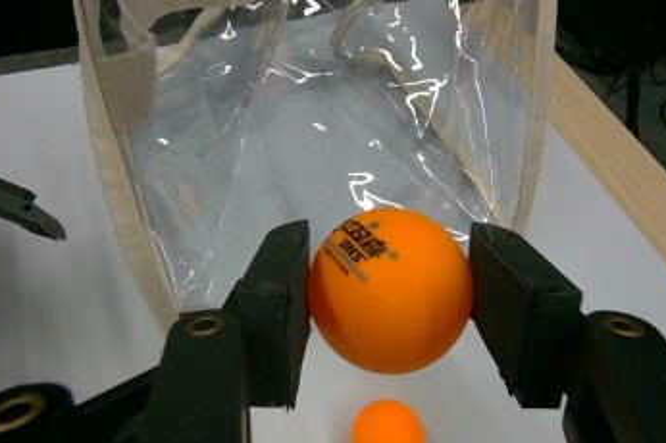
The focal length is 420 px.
Query: Work out how far the orange ball at (387, 278) is from the bag at (283, 110). (Unit: inches)
Result: 12.2 inches.
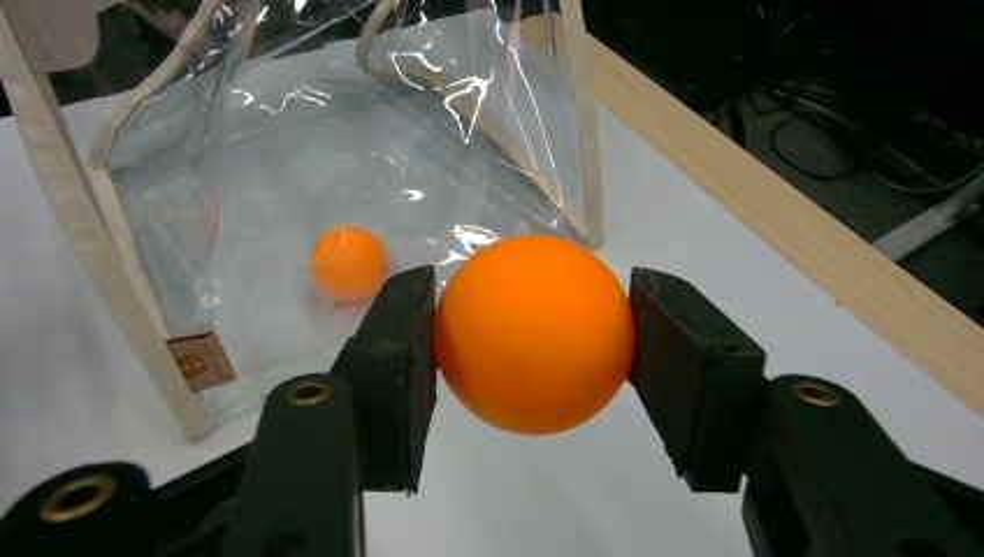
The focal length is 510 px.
Query: Work out how far the orange ping-pong ball at (346, 251) is from the brown label at (196, 351). (Unit: inches)
Result: 3.3 inches.
